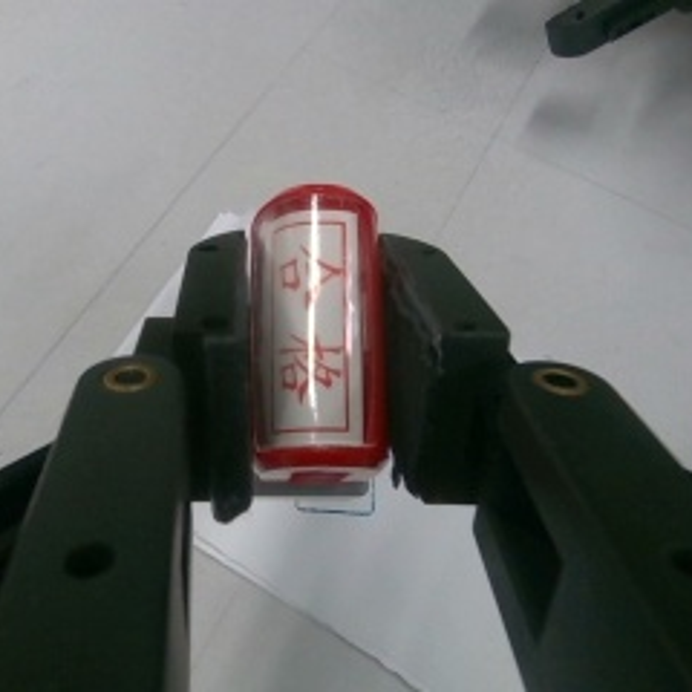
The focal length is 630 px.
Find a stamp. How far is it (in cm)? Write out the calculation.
Position in the image: (318, 333)
Edges: (311, 185), (321, 482)
Size in the image = √((321 − 311)² + (482 − 185)²) = 297 px
Actual size ≈ 4.9 cm
Depth = focal length × actual size ÷ size in the image = 630 × 4.9 ÷ 297 = 10.4 cm
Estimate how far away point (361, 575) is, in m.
0.181
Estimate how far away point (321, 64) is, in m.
0.272
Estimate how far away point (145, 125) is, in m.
0.251
